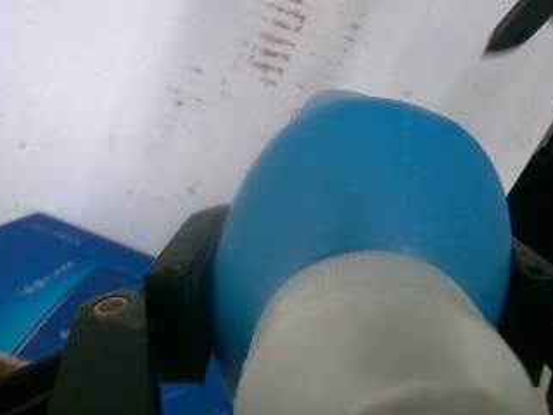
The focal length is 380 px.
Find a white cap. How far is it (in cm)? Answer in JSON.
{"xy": [377, 343], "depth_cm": 4.7}
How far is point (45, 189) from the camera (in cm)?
34.5
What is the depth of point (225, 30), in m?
0.304
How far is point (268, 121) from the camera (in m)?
0.322
